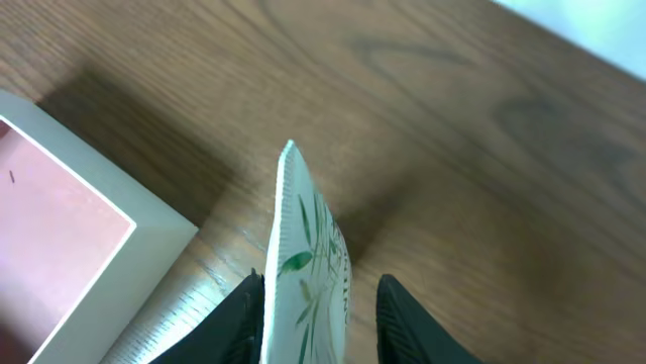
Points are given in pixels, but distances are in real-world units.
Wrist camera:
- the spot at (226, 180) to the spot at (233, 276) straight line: 78 mm
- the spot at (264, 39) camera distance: 294 mm
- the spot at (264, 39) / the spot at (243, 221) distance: 163 mm
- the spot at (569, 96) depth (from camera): 280 mm
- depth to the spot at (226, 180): 272 mm
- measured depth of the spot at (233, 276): 259 mm
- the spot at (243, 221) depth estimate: 266 mm
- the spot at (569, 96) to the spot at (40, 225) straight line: 460 mm
